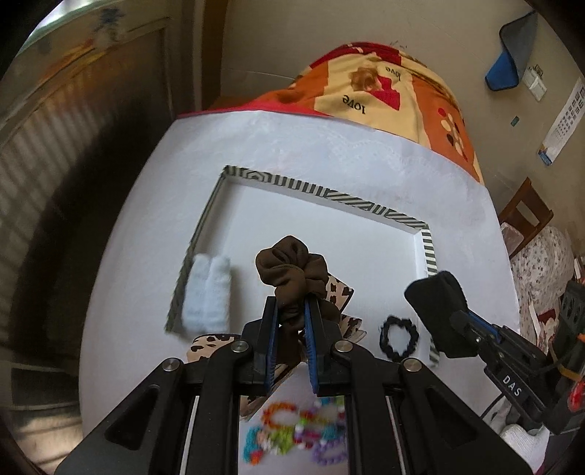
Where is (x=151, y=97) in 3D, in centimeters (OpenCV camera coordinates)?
(-31.1, -32.5, 34.0)

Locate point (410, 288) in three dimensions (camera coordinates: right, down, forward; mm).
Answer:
(113, 42, 193)

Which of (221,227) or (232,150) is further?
(232,150)

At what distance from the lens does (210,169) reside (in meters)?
0.31

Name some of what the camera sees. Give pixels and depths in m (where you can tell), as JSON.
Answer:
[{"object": "brown scrunchie", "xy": [291, 269]}, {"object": "small black beaded ring", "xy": [399, 338]}, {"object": "white tray", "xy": [329, 194], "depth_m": 0.310}, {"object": "leopard-print scrunchie", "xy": [340, 292]}]

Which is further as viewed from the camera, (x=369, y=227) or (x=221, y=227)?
(x=369, y=227)

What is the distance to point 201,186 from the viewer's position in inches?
11.78

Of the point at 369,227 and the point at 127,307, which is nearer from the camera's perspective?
the point at 127,307

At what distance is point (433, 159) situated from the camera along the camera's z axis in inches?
14.70

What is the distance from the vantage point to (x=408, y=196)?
0.36 metres

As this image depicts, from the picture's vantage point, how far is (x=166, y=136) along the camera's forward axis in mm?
319

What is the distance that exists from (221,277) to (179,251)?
0.266ft

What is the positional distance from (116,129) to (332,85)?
1.433 ft

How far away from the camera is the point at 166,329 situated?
0.596ft

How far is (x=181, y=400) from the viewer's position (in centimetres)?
5.3

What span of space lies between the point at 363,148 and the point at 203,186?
0.27m

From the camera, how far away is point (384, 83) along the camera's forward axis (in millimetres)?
410

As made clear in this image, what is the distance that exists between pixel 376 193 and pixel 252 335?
329mm
